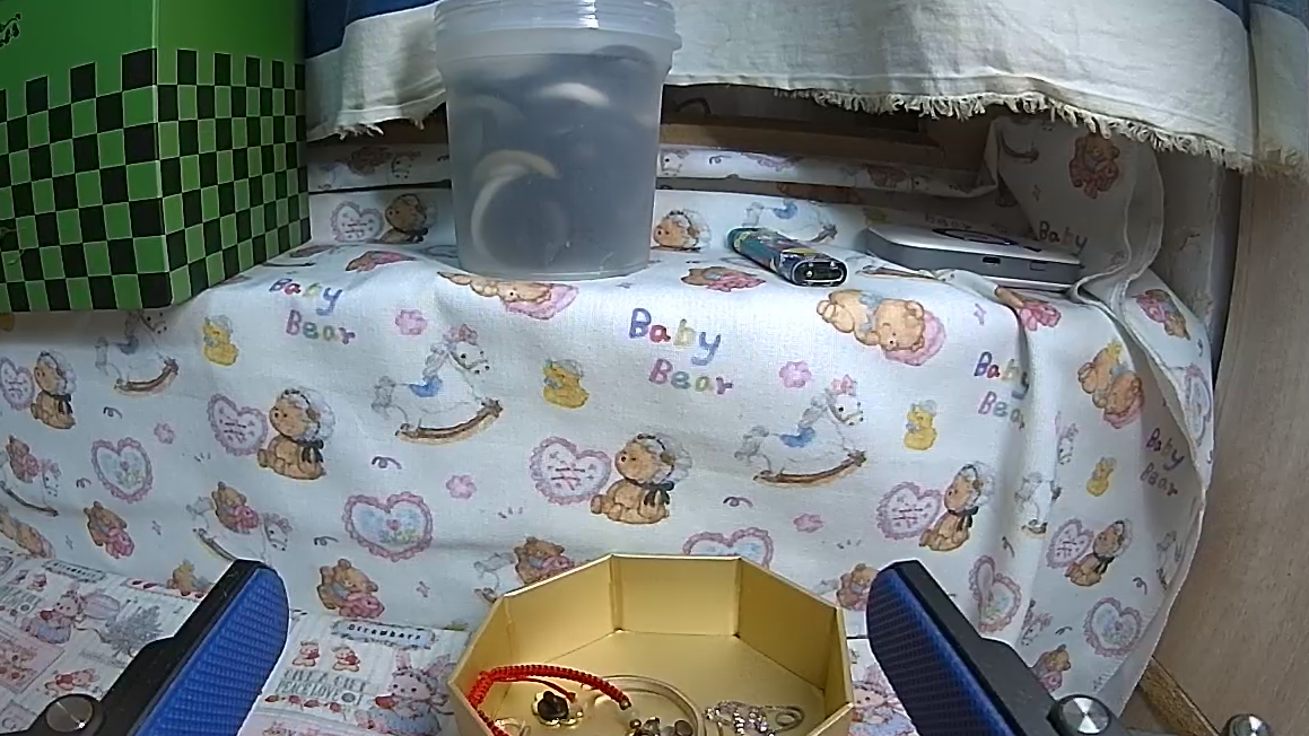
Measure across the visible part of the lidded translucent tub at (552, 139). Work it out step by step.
True size ≈ 7.7 cm
Edge pixels: (447, 133), (659, 133)
Size in the image = 659 - 447 = 212 px
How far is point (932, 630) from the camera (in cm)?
8.4
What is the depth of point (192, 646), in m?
0.075
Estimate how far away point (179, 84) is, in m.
0.199
